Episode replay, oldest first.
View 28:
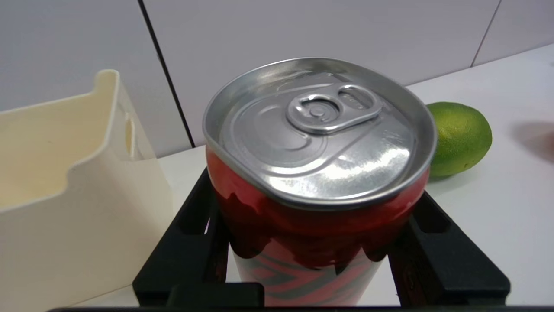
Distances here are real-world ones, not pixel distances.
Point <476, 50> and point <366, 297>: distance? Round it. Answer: Close to 0.39m.
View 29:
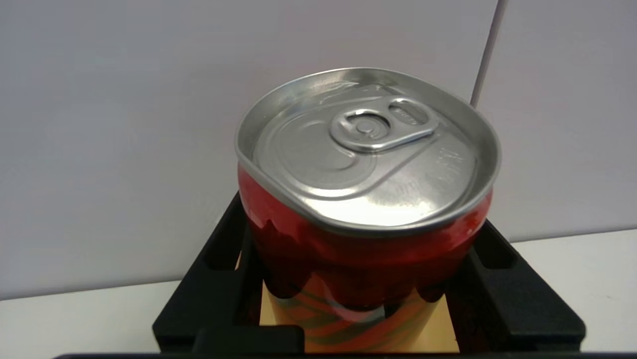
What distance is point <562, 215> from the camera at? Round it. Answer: Close to 0.27m.
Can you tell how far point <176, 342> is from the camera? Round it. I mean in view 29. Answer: It's roughly 0.07m from the lens.
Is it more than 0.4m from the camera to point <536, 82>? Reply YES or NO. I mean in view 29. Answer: NO
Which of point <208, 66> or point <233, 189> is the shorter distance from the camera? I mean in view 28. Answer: Should be point <233, 189>.
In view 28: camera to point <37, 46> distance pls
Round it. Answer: Point <37, 46> sits about 0.21m away.
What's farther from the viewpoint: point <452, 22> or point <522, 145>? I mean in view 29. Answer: That's point <522, 145>.
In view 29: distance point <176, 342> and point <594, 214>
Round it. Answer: roughly 0.34m
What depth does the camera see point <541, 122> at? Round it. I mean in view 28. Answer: Depth: 0.31m.
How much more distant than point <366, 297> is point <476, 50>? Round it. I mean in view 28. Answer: My estimate is 0.20m.
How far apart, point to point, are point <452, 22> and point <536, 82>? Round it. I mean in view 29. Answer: approx 0.07m
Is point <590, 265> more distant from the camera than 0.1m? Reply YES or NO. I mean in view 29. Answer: YES
